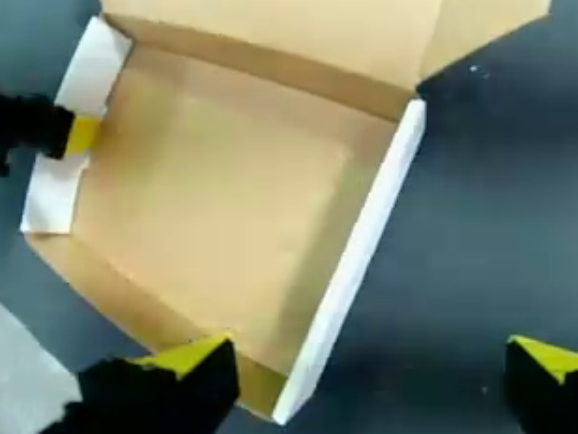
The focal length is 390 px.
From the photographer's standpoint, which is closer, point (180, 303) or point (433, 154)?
point (433, 154)

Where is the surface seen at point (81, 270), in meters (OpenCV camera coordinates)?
(-0.129, 0.034, 0.217)

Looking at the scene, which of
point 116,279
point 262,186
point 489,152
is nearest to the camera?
point 489,152

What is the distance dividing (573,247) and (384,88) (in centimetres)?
11.9

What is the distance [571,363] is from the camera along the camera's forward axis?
0.224ft

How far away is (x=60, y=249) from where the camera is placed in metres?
0.23

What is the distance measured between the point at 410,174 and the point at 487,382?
0.11 m

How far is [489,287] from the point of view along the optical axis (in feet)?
0.54

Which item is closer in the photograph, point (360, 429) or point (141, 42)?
point (360, 429)

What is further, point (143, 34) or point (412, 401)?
point (143, 34)

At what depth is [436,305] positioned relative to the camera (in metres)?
0.17

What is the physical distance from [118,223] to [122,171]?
3.2cm

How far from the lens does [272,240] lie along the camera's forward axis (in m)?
0.20

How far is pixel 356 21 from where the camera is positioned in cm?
13.0

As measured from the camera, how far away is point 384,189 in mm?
143

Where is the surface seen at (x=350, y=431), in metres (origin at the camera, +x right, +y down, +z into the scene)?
(0.028, 0.115, 0.186)

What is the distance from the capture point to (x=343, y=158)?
0.19 meters

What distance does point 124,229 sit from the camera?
8.95 inches

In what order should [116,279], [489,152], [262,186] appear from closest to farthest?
[489,152]
[262,186]
[116,279]

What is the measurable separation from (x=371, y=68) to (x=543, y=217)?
0.11m

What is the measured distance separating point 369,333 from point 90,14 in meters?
0.30

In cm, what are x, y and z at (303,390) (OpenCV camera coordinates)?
(0.4, 7.6, 16.2)

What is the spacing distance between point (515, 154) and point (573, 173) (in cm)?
3.2
